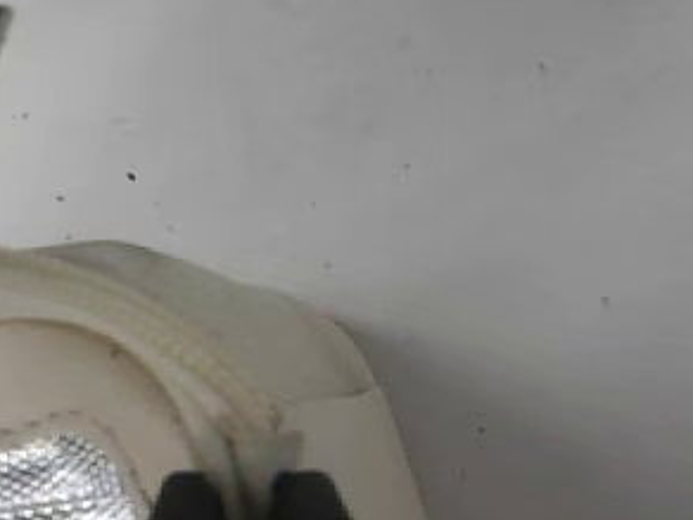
[request] does point (630, 385) exceed 540 mm in distance from the camera
Write 1 for yes and 0 for no.
[reply] 0
[request] What's the depth to point (34, 174)?
[reply] approx. 267 mm
[request] Looking at this photo, what's the depth of point (687, 347)?
[reply] approx. 235 mm
